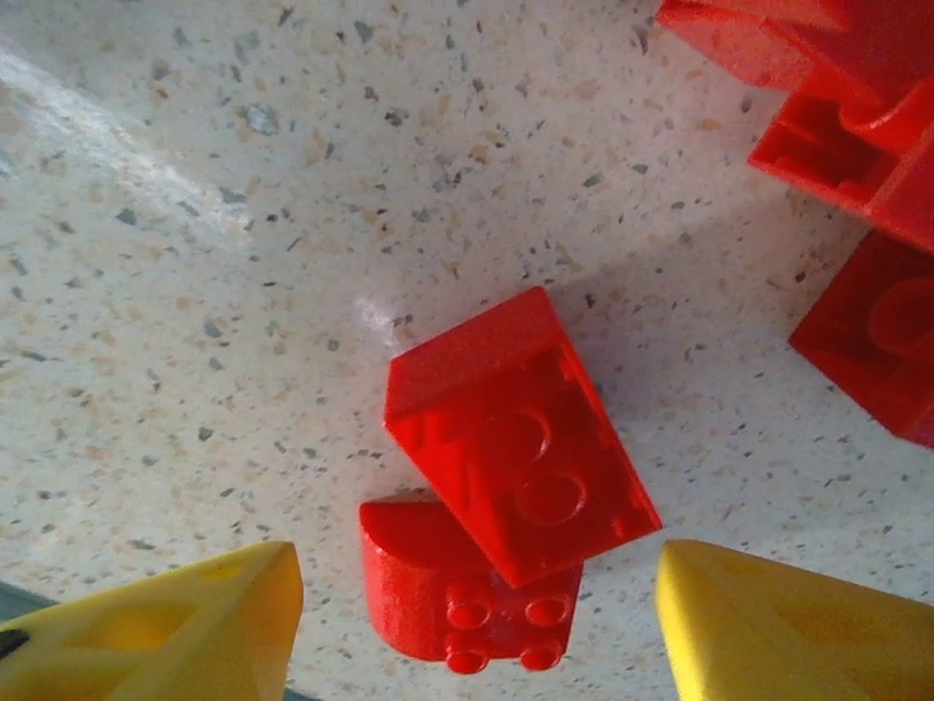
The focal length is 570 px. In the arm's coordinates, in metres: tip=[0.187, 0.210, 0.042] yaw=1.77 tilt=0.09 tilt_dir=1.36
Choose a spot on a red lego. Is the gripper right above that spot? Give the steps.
Red lego: pixel (493, 409)
Spot straight below the gripper: (471, 517)
Error right in the picture ≈ 0.004 m
Error up in the picture ≈ 0.022 m
Picture right, in the arm's axes = (cos(yaw), sin(yaw)) = (cos(1.77), sin(1.77)) = (-0.198, 0.980)
Picture up, in the arm's axes = (-sin(yaw), cos(yaw)) = (-0.980, -0.198)
Move = error right * picture right + error up * picture up = 0.004 * (-0.198, 0.980) + 0.022 * (-0.980, -0.198) = (-0.022, 0.000) m
New position = tip + move = (0.187, 0.210) + (-0.022, 0.000) = (0.165, 0.210) m
Distance to move = sqrt((-0.022)^2 + 0.000^2) = 0.022 m
Lined up (within 0.02 m)? 0.022 >= 0.02, so no
